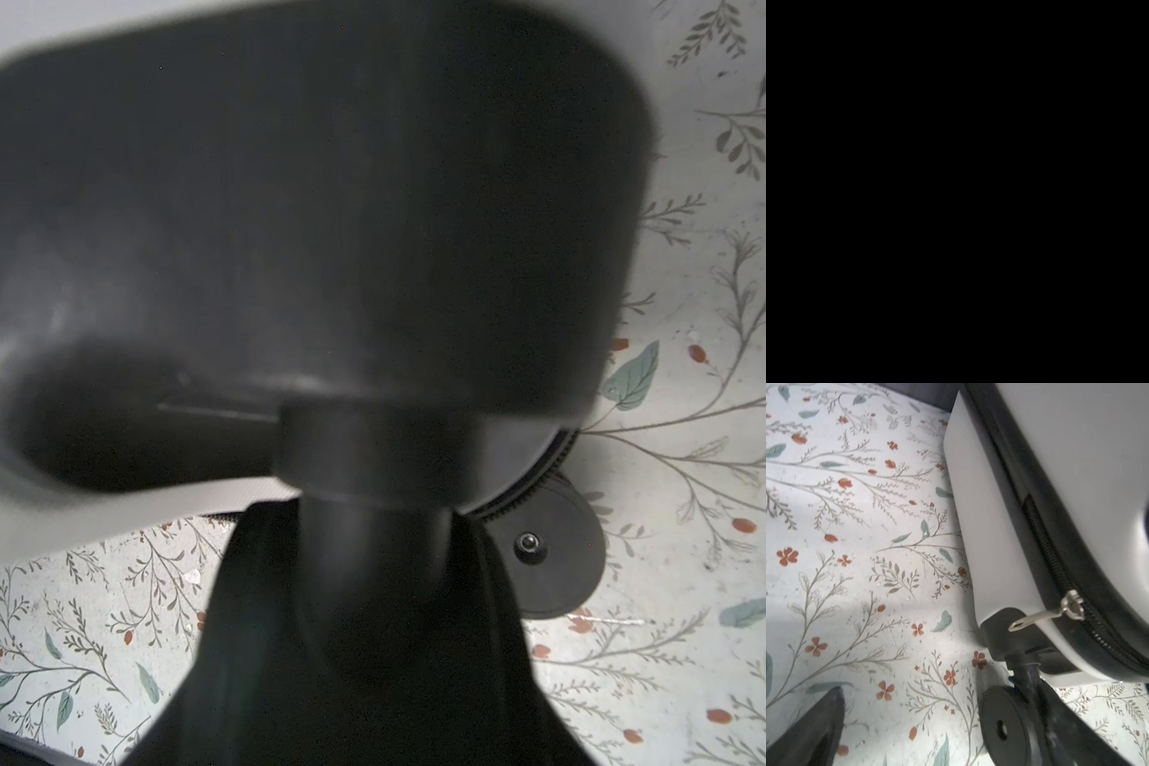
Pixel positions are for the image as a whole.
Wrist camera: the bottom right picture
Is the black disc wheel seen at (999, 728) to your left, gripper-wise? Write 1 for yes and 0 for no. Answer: 0
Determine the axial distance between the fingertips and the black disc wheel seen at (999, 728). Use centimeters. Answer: 3.7 cm.
